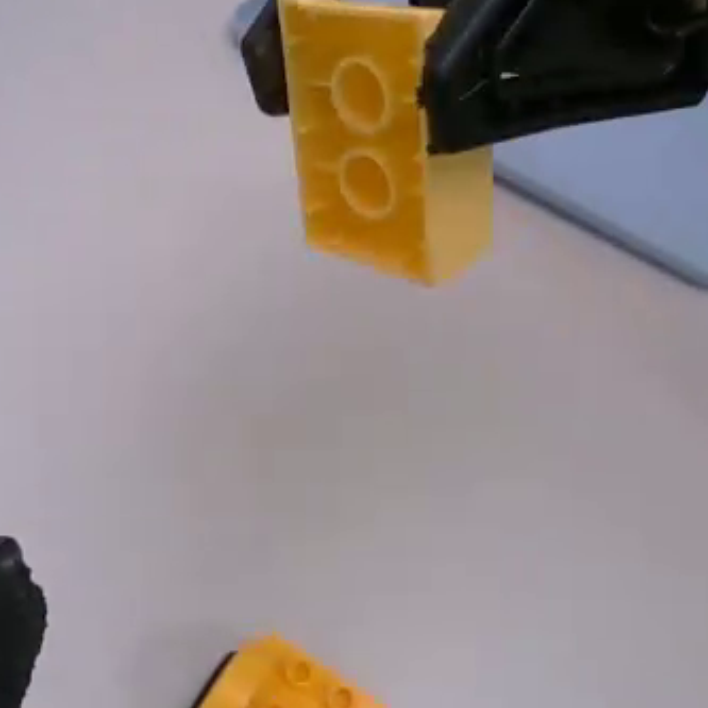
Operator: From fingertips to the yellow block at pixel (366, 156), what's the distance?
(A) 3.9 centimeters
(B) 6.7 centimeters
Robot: (B)
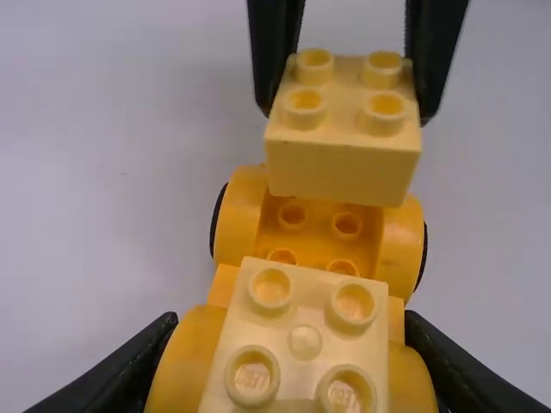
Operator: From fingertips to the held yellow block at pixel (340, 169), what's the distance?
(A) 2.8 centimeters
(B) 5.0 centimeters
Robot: (B)
